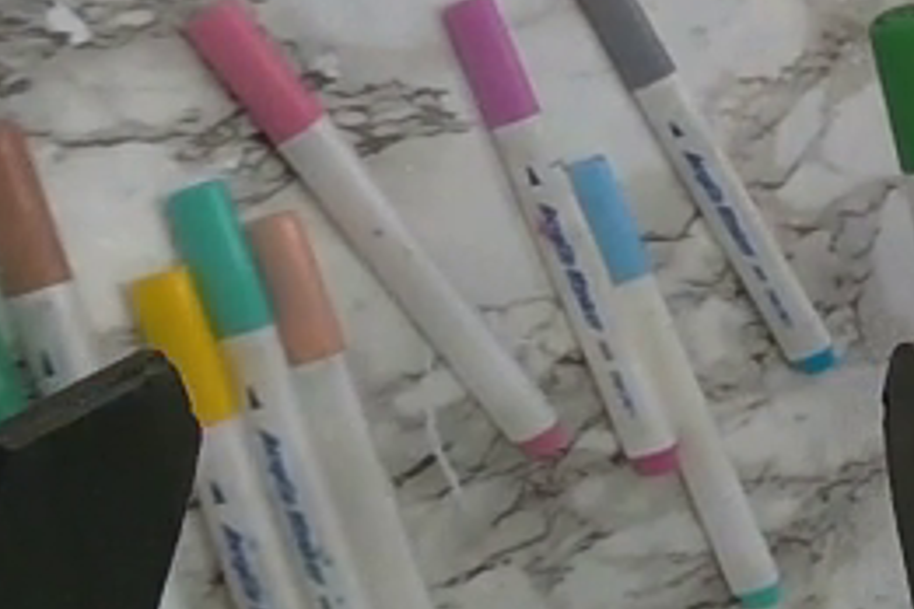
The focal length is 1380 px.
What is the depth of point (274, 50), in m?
0.28
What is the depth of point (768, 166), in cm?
37.8
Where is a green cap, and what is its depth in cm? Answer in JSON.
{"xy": [204, 215], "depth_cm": 26.8}
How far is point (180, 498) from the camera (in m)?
0.15
